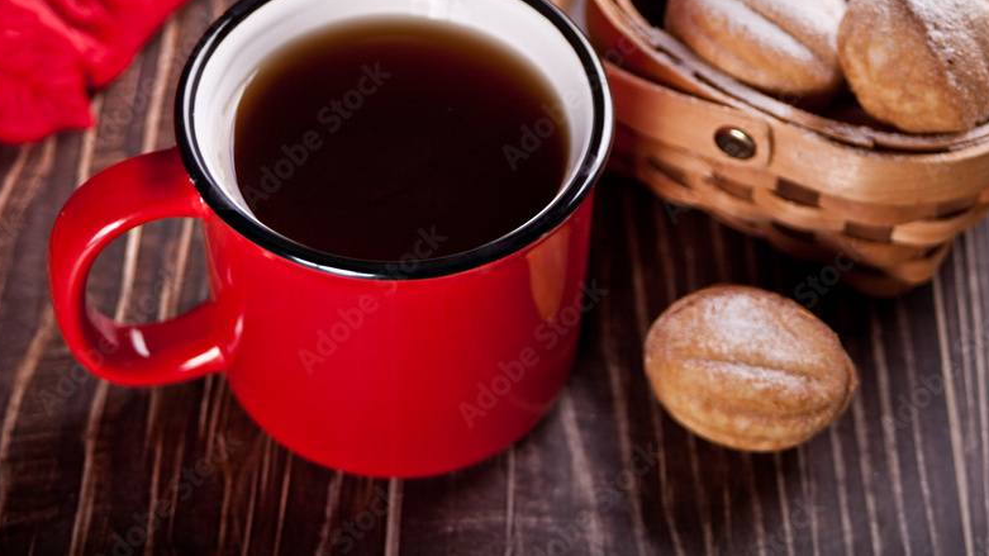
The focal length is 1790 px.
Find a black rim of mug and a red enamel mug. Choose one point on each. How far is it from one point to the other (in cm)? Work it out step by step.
Black rim of mug: pixel (394, 267), depth ≈ 32.4 cm
Red enamel mug: pixel (331, 310), depth ≈ 33.8 cm
Offset in the image plane ≈ 1.5 cm
Depth offset = 33.8 - 32.4 = 1.4 cm
Total distance = √(offset in the image plane² + depth offset²) = √(1.5² + 1.4²) = 2.1 cm
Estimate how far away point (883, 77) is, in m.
0.36
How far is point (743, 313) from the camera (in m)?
0.37
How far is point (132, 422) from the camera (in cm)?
39.0
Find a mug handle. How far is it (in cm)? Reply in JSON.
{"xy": [80, 252], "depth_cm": 34.0}
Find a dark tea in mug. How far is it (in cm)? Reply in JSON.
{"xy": [398, 139], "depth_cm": 36.9}
